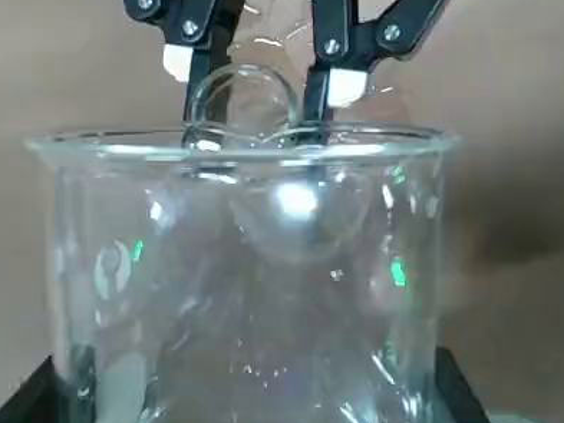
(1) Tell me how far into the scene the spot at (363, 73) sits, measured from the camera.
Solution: around 6.7 in
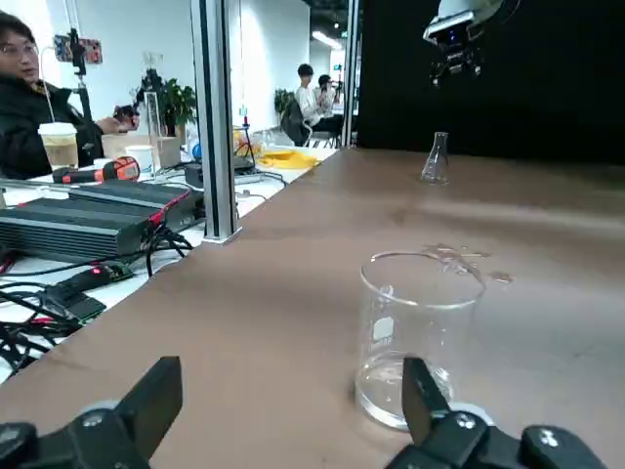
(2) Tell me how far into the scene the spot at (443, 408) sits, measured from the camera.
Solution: around 4.1 in
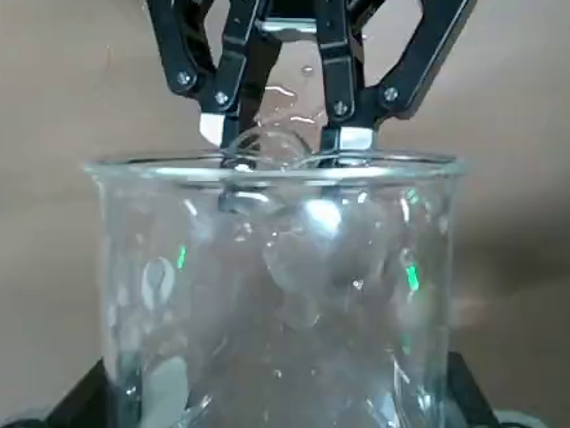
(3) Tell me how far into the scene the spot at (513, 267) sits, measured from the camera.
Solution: around 12.8 in
